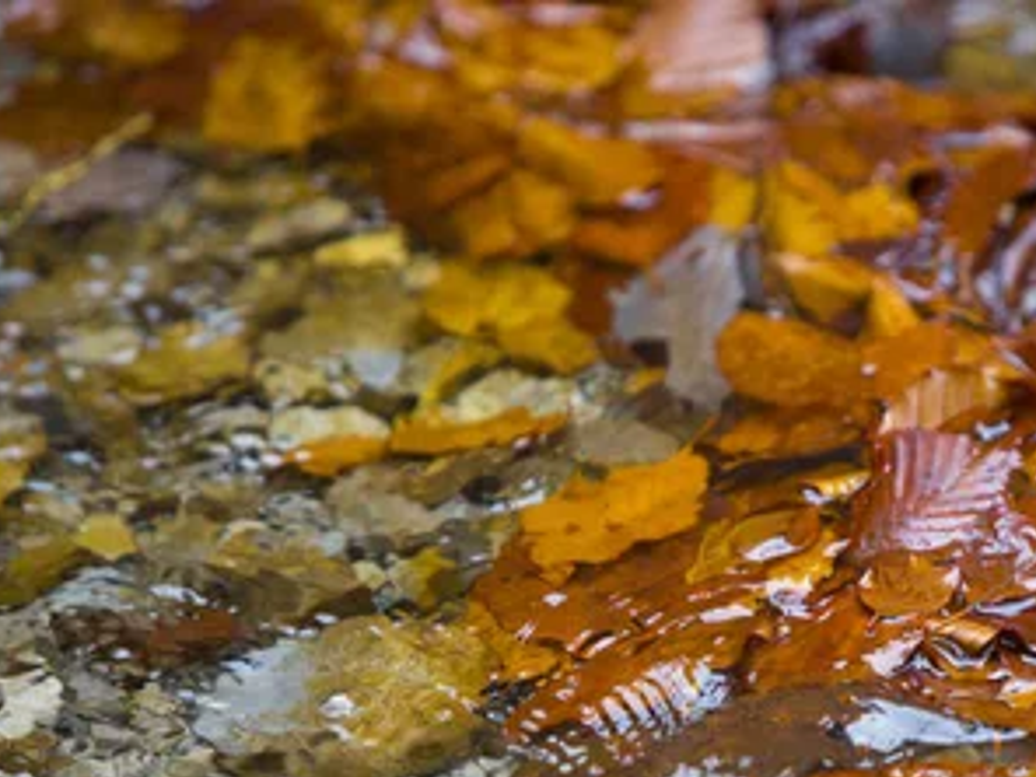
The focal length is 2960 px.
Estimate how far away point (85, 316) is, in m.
0.952
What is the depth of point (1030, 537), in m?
0.816
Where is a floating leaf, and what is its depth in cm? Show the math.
Location: (614, 512)
Edge pixels: (526, 544), (705, 477)
Size in the image = sqrt((705 - 526)**2 + (544 - 477)**2) = 191 px
Physical size ~ 5.4 cm
Distance from the camera = focal length * physical size / size in the image = 2960 * 5.4 / 191 = 83.7 cm
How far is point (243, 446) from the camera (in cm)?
88.9
